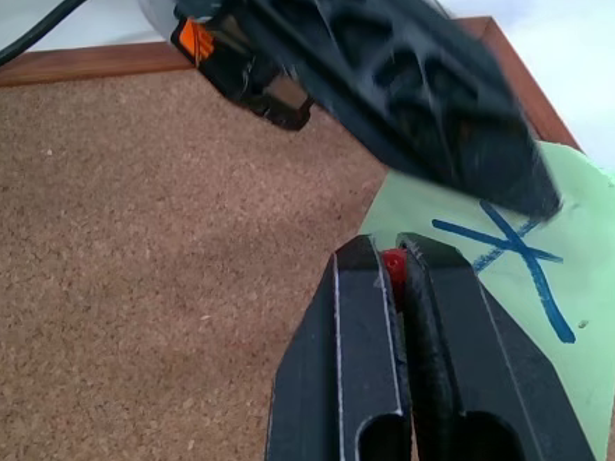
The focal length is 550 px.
What's the range from the camera to the red pushpin near [392, 264] in centimetres? Number only. 8.6
depth of the point at [218, 287] relative to the point at [361, 45], how much more
Answer in centimetres. Number only. 10.2
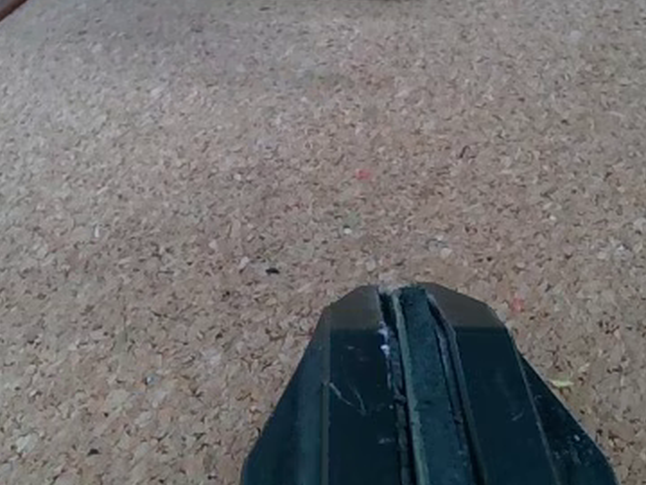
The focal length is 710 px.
What's the range from the camera to the point at [580, 358] in centimetres? Number only. 10.6
